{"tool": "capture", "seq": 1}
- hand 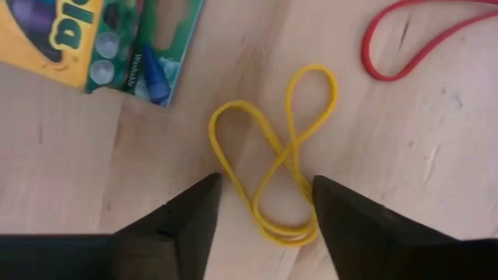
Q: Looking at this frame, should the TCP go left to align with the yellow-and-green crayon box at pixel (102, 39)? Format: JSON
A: {"result": true}
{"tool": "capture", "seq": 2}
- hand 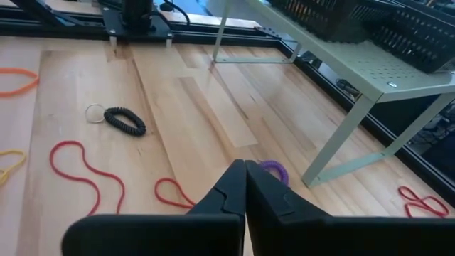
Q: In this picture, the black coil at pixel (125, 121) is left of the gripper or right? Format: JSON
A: {"result": "left"}
